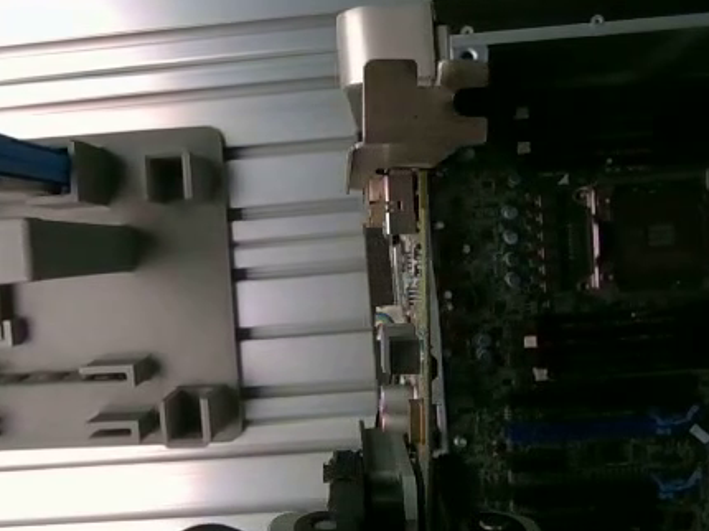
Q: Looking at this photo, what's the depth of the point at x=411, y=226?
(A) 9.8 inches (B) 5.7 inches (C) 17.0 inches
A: B
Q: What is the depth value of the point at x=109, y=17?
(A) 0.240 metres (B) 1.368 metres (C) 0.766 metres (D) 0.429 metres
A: D
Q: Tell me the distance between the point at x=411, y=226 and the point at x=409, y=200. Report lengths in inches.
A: 0.2 inches
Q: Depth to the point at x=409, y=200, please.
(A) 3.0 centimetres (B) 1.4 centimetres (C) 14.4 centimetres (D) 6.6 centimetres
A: C
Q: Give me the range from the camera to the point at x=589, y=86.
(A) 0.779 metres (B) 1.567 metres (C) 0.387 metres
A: C
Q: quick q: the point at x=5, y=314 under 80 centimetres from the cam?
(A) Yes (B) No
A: A
